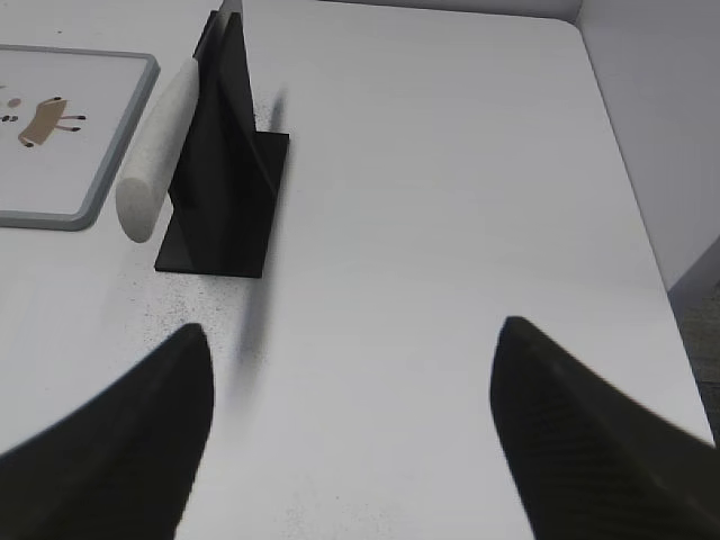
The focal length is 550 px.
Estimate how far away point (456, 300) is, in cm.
40.2
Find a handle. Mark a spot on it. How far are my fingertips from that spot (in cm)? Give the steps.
Where the fingertips would meet: at (357, 365), depth ~ 12.1 cm
Handle: at (159, 147), depth ~ 27.8 cm
Ahead = object depth - fingertip depth = 27.8 - 12.1 = 15.7 cm
Right of the fingertips ~ -10.1 cm
Down from the fingertips ~ -7.6 cm
Straight-line distance = sqrt(ahead**2 + right**2 + down**2) = sqrt(15.7**2 + (-10.1)**2 + (-7.6)**2) = 20.2 cm
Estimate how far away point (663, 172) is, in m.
0.438
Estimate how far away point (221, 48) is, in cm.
36.7
